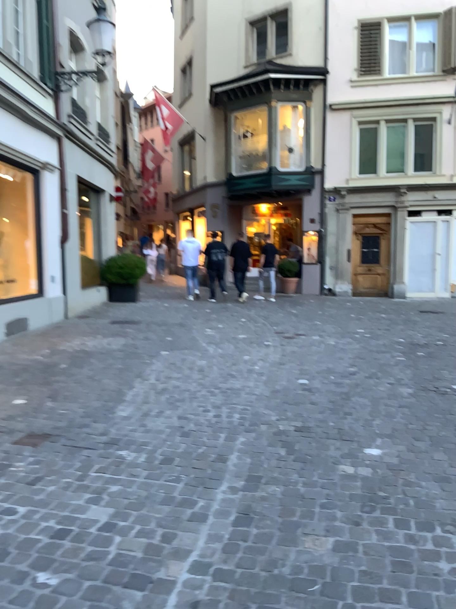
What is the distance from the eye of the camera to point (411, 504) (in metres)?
2.41

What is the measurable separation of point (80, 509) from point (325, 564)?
1.16 metres

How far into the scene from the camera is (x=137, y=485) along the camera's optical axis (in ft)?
8.70

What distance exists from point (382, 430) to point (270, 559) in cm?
160

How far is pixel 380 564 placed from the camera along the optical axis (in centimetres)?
199

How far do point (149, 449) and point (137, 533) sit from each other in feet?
2.94

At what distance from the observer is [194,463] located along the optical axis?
2.92 m

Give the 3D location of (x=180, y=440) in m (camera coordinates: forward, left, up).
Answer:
(3.27, 0.30, -0.92)

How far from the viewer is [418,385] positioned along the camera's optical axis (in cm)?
445

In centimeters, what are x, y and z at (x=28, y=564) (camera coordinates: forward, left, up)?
(200, 78, -105)

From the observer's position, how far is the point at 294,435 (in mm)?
3338

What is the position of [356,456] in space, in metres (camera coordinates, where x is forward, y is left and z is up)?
(2.97, -0.76, -0.93)

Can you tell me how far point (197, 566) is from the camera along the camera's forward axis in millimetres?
2012

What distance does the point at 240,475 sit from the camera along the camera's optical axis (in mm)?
2771

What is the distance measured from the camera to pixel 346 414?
12.3 ft
